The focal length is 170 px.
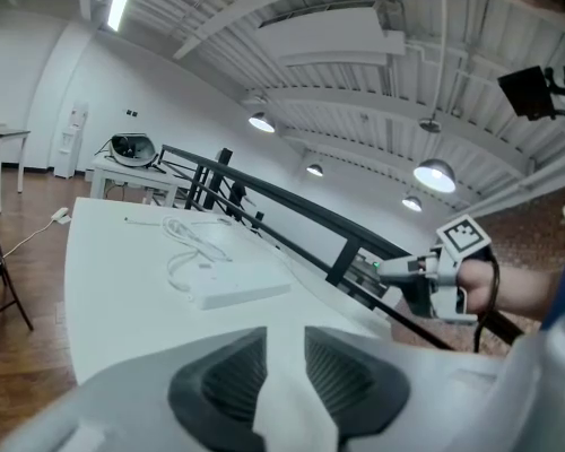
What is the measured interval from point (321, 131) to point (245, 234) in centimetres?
414.1

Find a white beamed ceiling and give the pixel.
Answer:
(339, 37)

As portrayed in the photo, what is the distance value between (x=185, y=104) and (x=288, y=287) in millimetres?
3944

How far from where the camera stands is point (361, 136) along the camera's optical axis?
3.206 m

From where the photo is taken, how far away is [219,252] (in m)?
0.398

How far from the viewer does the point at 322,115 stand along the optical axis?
124.92 inches

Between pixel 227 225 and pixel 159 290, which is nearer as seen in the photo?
pixel 159 290

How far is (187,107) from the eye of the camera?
2762 mm

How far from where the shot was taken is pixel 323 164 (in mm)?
5181

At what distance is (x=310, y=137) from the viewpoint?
4.130 m

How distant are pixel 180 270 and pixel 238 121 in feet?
14.252

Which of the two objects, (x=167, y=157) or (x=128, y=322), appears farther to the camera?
(x=167, y=157)

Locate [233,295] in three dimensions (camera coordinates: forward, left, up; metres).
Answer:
(0.260, 0.082, -0.115)

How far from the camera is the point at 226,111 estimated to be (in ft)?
11.001

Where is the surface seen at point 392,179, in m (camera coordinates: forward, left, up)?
(4.175, -2.990, 1.326)

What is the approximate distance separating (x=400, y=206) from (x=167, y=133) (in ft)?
18.373

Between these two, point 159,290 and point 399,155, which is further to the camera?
point 399,155

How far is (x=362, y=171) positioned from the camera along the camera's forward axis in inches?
181.04
